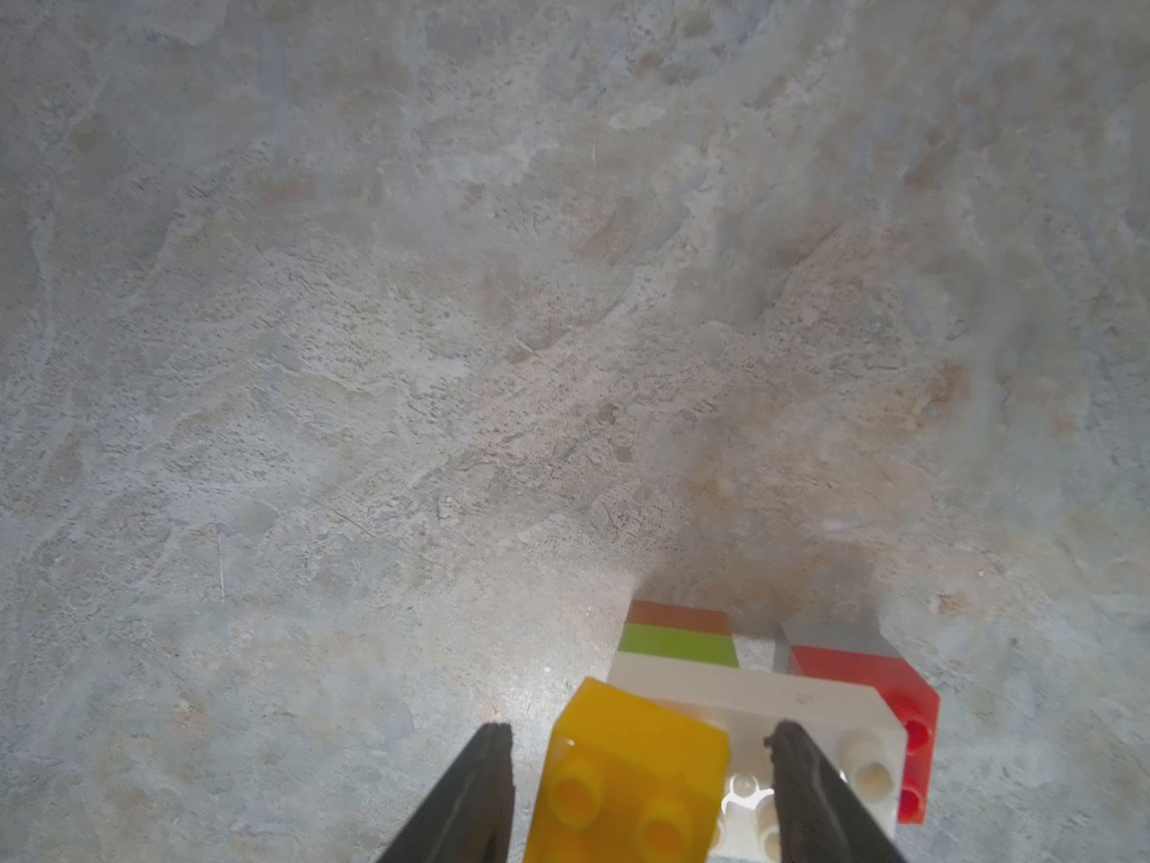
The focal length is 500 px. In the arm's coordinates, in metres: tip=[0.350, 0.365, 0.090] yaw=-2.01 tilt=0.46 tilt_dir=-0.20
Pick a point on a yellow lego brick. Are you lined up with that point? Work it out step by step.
Yellow lego brick: at (607, 793)
Where the gripper would land: (640, 744)
Error right in the picture: about -0.003 m
Error up in the picture: about 0.005 m (as if seen from straight overhead; perspective puts the point's pixel below the landing spot)
Picture right, in the arm's axes = (cos(yaw), sin(yaw)) = (cos(-2.01), sin(-2.01)) = (-0.425, -0.905)
Picture up, in the arm's axes = (-sin(yaw), cos(yaw)) = (0.905, -0.425)
Move = error right * picture right + error up * picture up = -0.003 * (-0.425, -0.905) + 0.005 * (0.905, -0.425) = (0.006, 0.001) m
Target = tip + move = (0.350, 0.365) + (0.006, 0.001) = (0.356, 0.366) m
Length of the move = sqrt(0.006^2 + 0.001^2) = 0.006 m
Lined up (within 0.02 m)? 0.006 < 0.02, so yes
